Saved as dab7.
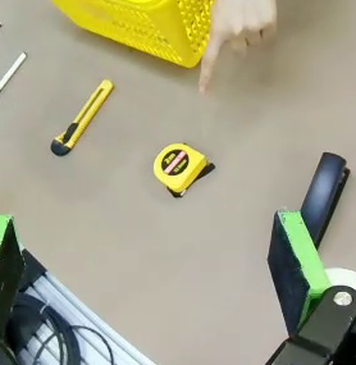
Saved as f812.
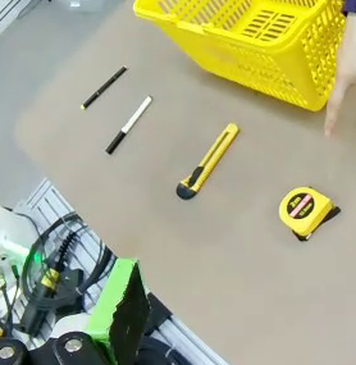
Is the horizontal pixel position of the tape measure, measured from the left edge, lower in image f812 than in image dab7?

no

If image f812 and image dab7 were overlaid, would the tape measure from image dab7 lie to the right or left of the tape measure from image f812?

left

